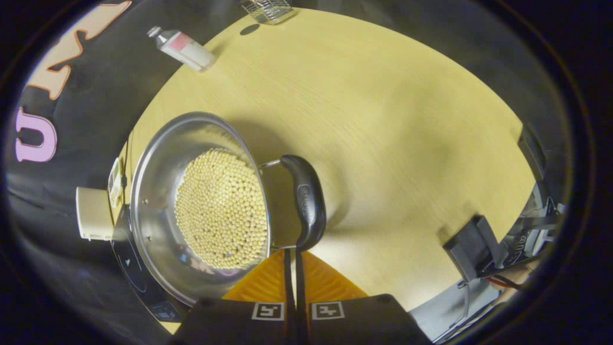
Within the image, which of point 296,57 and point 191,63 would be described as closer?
point 296,57

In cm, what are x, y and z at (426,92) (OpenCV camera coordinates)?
(15.0, -10.9, 17.7)

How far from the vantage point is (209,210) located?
231 millimetres

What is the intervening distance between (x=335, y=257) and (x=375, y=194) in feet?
0.277

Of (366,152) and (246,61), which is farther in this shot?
(246,61)

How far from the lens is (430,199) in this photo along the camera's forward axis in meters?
0.159

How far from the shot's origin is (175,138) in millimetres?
216

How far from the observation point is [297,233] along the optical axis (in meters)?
0.192

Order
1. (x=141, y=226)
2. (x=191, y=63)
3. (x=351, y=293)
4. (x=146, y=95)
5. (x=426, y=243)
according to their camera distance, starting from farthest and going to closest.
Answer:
(x=146, y=95) → (x=191, y=63) → (x=141, y=226) → (x=426, y=243) → (x=351, y=293)

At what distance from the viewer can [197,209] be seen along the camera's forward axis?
0.778ft

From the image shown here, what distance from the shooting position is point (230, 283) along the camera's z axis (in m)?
0.190

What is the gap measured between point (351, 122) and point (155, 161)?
0.946 feet

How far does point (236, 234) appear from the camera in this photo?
209 millimetres

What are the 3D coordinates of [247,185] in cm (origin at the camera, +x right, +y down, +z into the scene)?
(-6.9, 1.8, 21.4)

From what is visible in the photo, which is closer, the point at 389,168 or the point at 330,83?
the point at 389,168

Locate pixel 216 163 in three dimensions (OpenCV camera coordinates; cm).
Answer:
(-12.2, -1.3, 23.4)

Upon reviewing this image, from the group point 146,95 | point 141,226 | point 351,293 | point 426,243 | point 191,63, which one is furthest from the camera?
point 146,95

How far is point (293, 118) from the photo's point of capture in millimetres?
224

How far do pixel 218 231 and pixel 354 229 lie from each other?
17.1cm

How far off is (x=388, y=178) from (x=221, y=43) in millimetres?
521

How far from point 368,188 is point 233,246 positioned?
180mm

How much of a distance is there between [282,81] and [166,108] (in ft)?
1.089

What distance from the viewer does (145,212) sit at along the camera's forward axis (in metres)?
0.218
